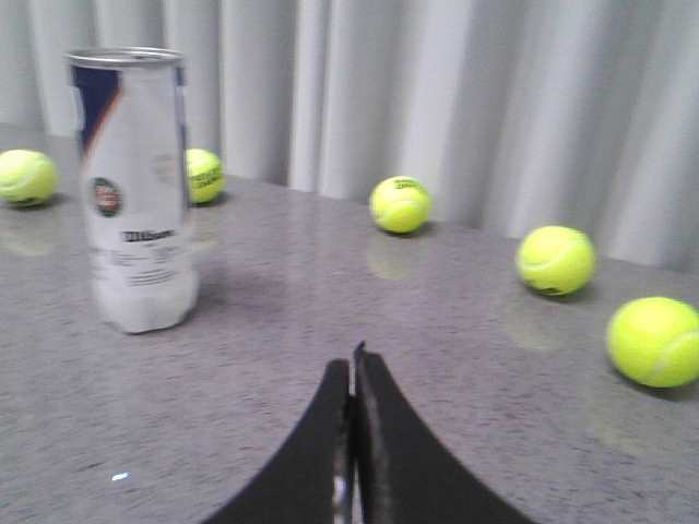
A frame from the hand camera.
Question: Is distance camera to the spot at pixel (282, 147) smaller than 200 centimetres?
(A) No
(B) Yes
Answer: B

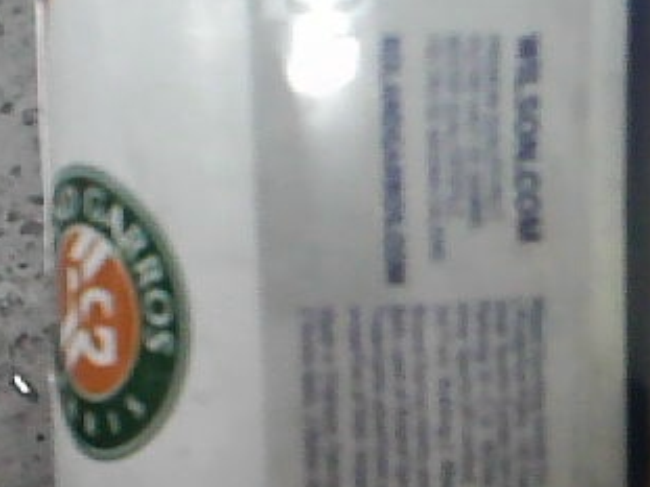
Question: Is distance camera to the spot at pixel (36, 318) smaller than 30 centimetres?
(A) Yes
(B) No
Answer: A

